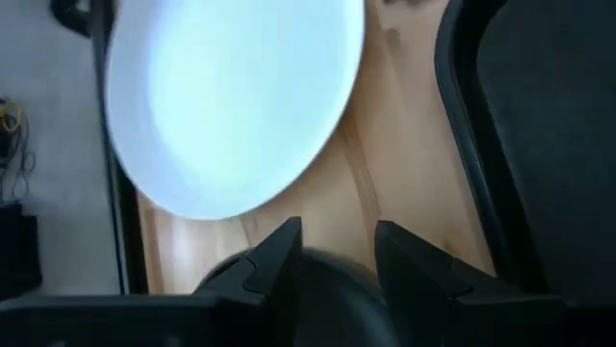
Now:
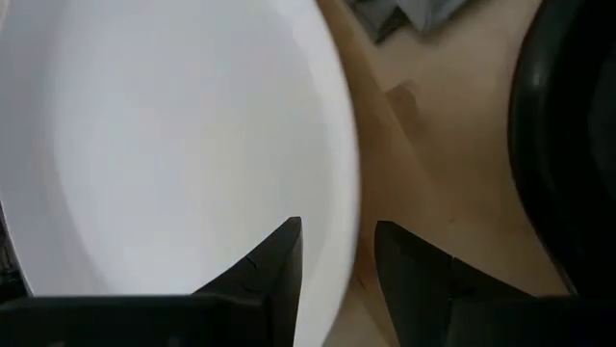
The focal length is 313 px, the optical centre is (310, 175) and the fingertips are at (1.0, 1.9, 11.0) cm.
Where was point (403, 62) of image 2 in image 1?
[397, 14]
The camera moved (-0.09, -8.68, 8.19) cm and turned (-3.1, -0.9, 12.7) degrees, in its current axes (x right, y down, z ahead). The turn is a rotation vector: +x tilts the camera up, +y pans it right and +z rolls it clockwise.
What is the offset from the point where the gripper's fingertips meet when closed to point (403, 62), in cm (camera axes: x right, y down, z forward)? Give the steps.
In image 1: (397, 14)
Lens distortion: small
Without the rotation = (397, 14) rotated by (3.1, 0.9, -12.7) degrees = (364, -25)
Disparity in y = -25 - 62 = -87 px
Pixels from centre = -25 - 175 = -200 px
Depth = (focal length * move down - pixels from centre * move ahead) / disparity = (313 * (-8.68) - (-200) * 8.19) / (-87) = (-2716.84 - (-1638)) / (-87) = -1078.84 / (-87) = 12.4 cm
Right of the camera = (x - centre x) * depth / focal length = (403 - 310) * 12.4 / 313 = 3.7 cm
Down from the camera = (y - centre y) * depth / focal length = (62 - 175) * 12.4 / 313 = -4.5 cm
Offset = (right, down, depth) - fingertips = (3.7, -4.5, 12.4) - (1.0, 1.9, 11.0) = (2.7, -6.4, 1.4) cm
If I closed now, would that point be between the fingertips? no
